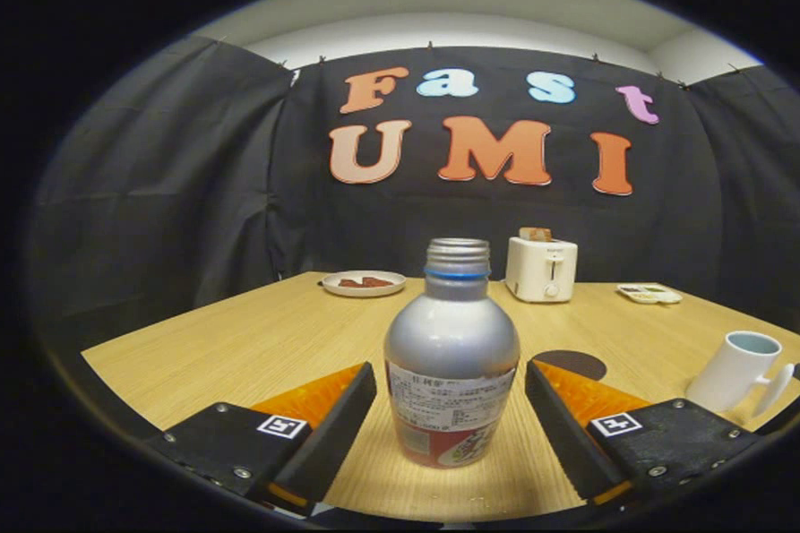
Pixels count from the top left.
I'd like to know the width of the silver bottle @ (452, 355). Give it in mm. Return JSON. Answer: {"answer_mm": 64}
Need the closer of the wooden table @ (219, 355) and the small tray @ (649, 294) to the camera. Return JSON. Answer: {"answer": "wooden table"}
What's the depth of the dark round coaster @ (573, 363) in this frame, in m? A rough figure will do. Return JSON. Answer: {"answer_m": 0.30}
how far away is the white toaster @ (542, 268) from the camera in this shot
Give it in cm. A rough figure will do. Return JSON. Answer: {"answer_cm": 53}
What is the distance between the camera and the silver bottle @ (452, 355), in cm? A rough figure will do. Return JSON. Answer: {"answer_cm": 12}
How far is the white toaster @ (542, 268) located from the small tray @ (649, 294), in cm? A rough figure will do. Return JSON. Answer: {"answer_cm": 30}
